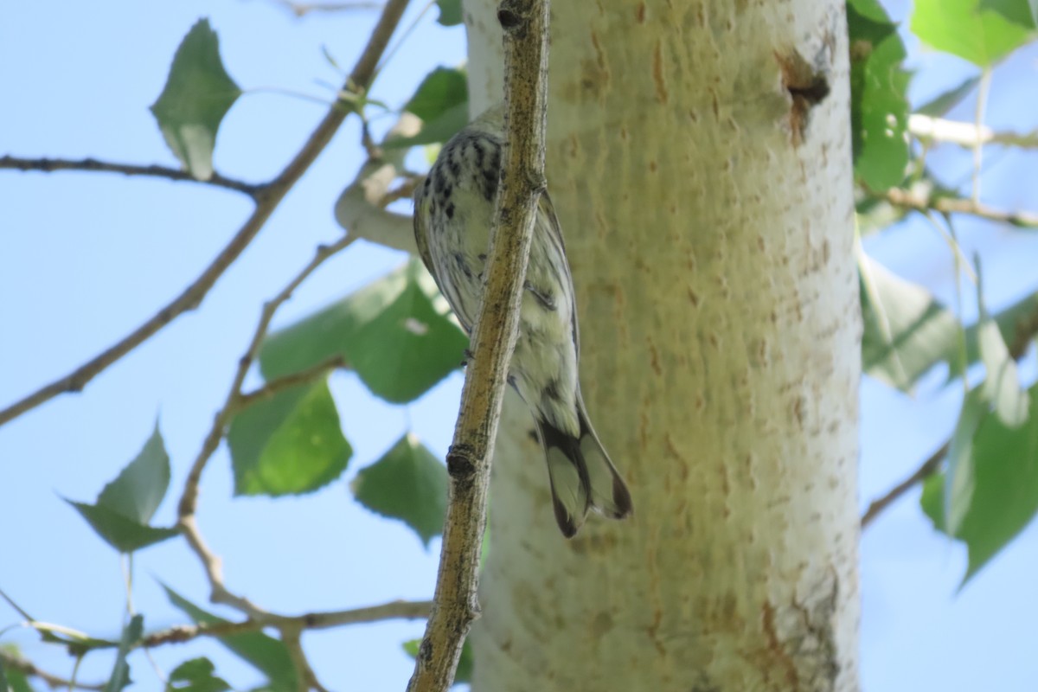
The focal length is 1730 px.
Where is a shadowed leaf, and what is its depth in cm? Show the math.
Position in the image: (195, 100)
Edge pixels: (191, 173), (201, 20)
Size in the image = √((201 - 191)² + (173 - 20)²) = 153 px
Real size ≈ 5.0 cm
Distance from the camera = focal length · real size / size in the image = 1730 · 5.0 / 153 = 56.5 cm
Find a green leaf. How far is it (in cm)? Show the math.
Position in the image: (378, 336)
Edge pixels: (259, 353), (458, 328)
Size in the image = √((458 - 259)² + (353 - 328)²) = 201 px
Real size ≈ 7.1 cm
Distance from the camera = focal length · real size / size in the image = 1730 · 7.1 / 201 = 61.1 cm
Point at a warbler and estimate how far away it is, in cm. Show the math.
Position in the image: (539, 315)
Edge pixels: (448, 144), (611, 516)
Size in the image = √((611 - 448)² + (516 - 144)²) = 406 px
Real size ≈ 11.4 cm
Distance from the camera = focal length · real size / size in the image = 1730 · 11.4 / 406 = 48.6 cm
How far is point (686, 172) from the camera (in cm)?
45.7
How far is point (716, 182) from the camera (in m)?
0.458
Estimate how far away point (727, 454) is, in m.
0.468
